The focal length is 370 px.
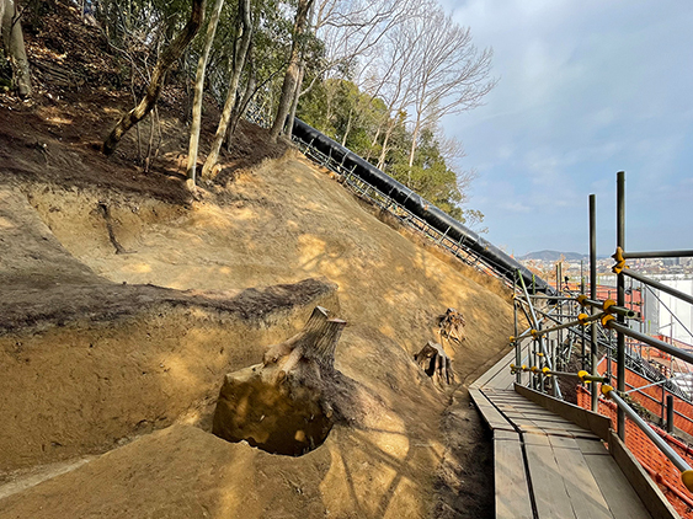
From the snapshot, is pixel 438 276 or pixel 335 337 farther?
pixel 438 276

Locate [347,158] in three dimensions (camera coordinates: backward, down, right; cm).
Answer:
(-1839, -514, 9)

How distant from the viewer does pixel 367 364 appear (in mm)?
5712

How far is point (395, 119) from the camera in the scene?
27747mm

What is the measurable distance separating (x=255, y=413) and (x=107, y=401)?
121 centimetres

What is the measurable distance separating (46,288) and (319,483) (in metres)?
3.16

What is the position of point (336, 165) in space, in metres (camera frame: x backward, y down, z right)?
(-18.52, -4.79, -0.47)

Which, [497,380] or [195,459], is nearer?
[195,459]

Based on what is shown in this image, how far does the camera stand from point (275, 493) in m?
2.60

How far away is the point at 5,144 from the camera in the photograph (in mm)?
6170

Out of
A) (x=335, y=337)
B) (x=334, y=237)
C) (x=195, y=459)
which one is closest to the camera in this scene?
(x=195, y=459)

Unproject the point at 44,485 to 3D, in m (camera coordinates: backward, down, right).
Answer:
(-2.30, 1.35, -1.81)

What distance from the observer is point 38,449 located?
2.77 meters

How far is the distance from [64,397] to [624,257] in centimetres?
424

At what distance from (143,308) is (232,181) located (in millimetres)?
7892

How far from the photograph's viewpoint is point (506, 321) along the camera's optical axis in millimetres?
13853

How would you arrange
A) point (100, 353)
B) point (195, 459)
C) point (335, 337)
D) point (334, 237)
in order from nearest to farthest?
point (195, 459), point (100, 353), point (335, 337), point (334, 237)

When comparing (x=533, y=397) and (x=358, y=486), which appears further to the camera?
(x=533, y=397)

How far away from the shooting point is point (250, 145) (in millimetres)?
13448

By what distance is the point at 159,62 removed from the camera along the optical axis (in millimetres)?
7203

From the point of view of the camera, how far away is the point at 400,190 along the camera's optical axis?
17725 mm

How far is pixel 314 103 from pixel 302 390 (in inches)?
781

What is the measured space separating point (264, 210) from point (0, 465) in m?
8.59
